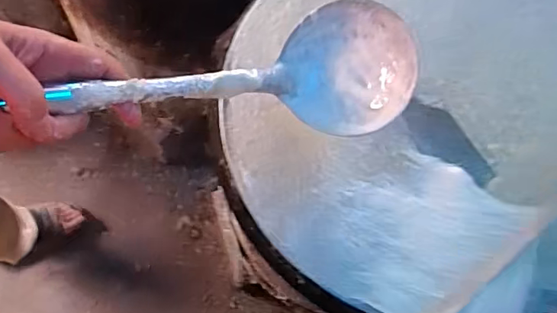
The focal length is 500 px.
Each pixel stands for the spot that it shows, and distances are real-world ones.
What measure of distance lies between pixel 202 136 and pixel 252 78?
3.126 feet

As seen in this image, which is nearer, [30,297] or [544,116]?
[544,116]

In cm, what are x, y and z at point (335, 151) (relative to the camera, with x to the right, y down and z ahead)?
(4.7, -0.5, 44.7)

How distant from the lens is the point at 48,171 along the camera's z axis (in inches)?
48.79

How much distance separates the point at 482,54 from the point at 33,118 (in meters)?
0.40

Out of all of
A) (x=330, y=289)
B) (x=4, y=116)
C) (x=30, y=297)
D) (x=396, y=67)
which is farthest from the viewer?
(x=30, y=297)

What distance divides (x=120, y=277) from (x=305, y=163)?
0.91 m

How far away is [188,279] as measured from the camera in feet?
4.01

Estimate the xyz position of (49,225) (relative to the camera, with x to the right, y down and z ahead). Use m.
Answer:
(-0.554, 0.168, 1.169)

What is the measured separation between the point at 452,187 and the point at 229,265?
865mm

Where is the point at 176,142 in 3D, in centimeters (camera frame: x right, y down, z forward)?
(-26.4, -3.7, 127.5)

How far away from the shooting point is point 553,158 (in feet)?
1.51

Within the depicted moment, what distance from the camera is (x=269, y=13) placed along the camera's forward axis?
489 millimetres

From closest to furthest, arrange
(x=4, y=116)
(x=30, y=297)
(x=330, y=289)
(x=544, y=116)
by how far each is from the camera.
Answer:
(x=4, y=116) → (x=330, y=289) → (x=544, y=116) → (x=30, y=297)

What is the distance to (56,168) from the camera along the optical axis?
4.092ft

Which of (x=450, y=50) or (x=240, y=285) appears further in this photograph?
(x=240, y=285)

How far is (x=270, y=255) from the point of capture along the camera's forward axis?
0.44 meters

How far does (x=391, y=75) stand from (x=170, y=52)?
0.43 meters

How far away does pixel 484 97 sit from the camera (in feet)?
1.56

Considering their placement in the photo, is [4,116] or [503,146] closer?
[4,116]

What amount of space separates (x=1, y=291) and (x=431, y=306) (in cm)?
107.0

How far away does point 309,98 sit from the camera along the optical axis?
36.8 centimetres

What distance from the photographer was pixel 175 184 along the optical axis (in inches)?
50.16
